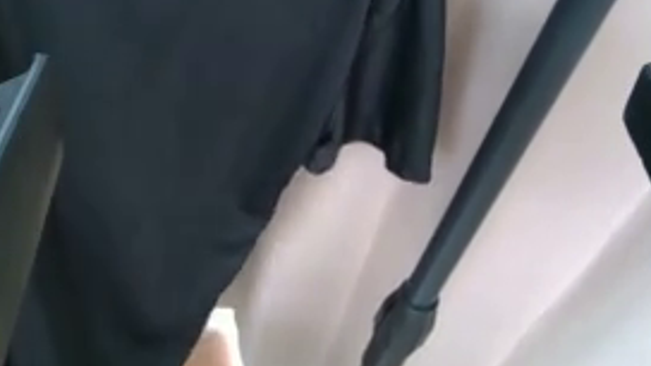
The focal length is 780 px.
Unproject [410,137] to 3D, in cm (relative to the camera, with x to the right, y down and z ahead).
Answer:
(5.9, -3.2, 53.7)

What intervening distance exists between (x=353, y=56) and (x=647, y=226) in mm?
318

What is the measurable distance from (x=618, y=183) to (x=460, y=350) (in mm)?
342

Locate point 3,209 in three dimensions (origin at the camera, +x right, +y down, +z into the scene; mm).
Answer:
(-49, 4, 117)

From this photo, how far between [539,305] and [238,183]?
39.3 centimetres

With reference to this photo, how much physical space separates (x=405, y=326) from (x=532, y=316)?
1.330 ft

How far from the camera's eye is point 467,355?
922 millimetres

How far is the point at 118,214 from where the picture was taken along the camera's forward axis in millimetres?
543

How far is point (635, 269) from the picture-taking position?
0.678 metres

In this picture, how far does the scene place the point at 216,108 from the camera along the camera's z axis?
0.502 m

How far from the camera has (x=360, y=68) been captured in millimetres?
506

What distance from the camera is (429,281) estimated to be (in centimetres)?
42.4

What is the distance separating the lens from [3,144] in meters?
0.118

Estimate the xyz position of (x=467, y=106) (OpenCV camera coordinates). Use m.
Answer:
(0.125, -0.068, 0.681)

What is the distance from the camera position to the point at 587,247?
71.5 centimetres

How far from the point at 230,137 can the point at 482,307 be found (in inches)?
16.80

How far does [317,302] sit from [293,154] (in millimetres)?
540

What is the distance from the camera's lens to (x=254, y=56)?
1.566ft

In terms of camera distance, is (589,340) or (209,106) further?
(589,340)
